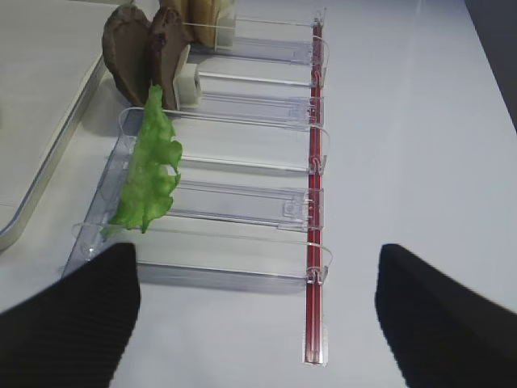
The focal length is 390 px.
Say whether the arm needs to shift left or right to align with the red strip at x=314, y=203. right
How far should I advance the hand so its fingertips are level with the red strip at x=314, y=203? around 8.1 inches
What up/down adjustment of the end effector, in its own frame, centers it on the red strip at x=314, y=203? down by 2.9 inches
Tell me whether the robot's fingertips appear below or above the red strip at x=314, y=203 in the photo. below
